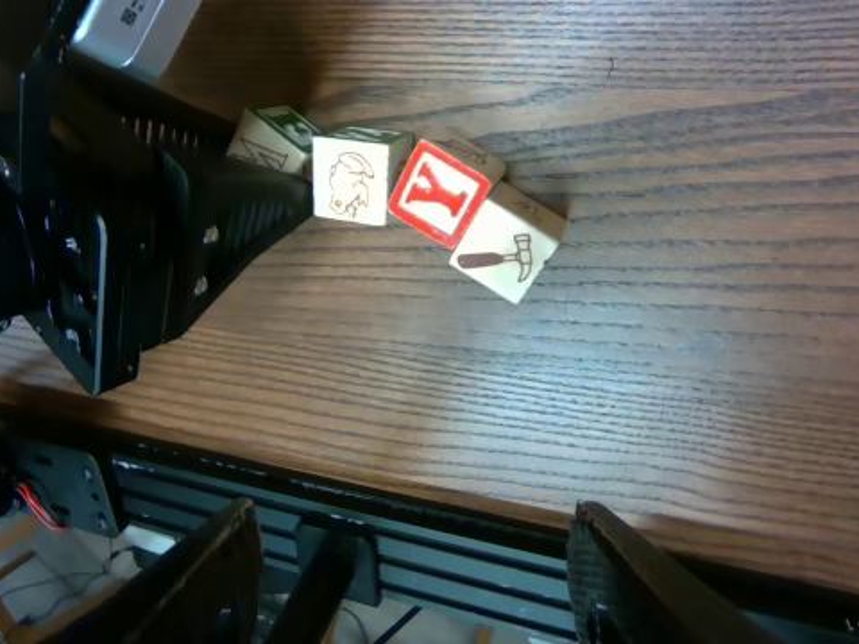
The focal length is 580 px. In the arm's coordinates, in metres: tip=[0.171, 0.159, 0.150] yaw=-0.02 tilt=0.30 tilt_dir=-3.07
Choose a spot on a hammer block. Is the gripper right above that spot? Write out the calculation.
Hammer block: at (514, 235)
Where the gripper would land: (520, 264)
Gap right in the image ~ -0.003 m
Gap up in the image ~ 0.011 m
Image right, in the arm's axes = (cos(yaw), sin(yaw)) = (cos(-0.02), sin(-0.02)) = (1.000, -0.020)
Image up, in the arm's axes = (-sin(yaw), cos(yaw)) = (0.020, 1.000)
Move = gap right * image right + gap up * image up = -0.003 * (1.000, -0.020) + 0.011 * (0.020, 1.000) = (-0.003, 0.011) m
Target = tip + move = (0.171, 0.159) + (-0.003, 0.011) = (0.168, 0.170) m
Length of the move = sqrt((-0.003)**2 + 0.011**2) = 0.011 m
Lined up (within 0.02 m)? 0.011 < 0.02, so yes
